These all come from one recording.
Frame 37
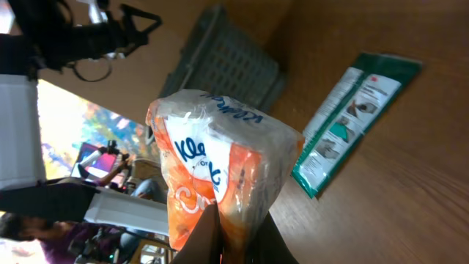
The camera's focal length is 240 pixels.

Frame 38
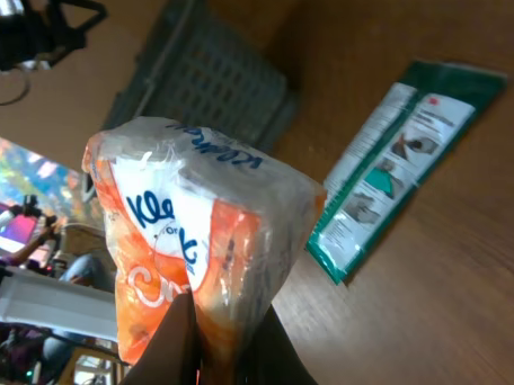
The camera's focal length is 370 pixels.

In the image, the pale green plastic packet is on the right.
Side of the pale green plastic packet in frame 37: right.
